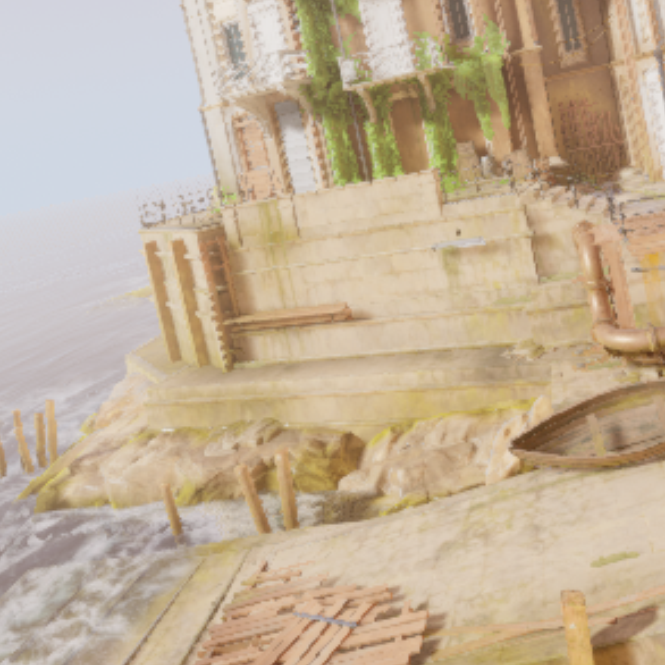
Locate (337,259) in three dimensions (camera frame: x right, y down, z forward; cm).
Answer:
(22, -257, 2433)

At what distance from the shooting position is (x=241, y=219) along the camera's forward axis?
25772mm

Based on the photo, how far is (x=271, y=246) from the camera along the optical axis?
83.3ft

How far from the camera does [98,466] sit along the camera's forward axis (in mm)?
26958

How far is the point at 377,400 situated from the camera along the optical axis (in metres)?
23.0

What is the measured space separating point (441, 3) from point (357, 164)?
705 cm

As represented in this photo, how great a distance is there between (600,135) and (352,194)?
10646mm

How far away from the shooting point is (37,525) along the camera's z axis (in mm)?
26708

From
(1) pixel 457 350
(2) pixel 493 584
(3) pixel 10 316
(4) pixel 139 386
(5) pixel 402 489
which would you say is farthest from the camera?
(3) pixel 10 316

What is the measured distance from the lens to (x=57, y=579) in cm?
2250

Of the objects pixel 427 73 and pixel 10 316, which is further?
pixel 10 316

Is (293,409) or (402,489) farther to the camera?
(293,409)

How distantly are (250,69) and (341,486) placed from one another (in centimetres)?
1534

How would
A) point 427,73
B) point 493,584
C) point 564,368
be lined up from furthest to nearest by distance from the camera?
point 427,73, point 564,368, point 493,584

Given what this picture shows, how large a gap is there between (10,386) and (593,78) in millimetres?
40333

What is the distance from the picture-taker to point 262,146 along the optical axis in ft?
99.6

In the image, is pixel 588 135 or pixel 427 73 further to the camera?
pixel 588 135

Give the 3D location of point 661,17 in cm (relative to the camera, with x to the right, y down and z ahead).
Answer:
(1039, -988, 2054)

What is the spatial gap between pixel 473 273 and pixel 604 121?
9546 millimetres

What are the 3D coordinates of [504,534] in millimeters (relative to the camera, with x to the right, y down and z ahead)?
(3695, 4039, 16150)

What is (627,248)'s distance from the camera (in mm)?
17175

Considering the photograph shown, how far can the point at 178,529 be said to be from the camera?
73.4ft

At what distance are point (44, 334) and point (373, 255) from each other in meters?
48.8
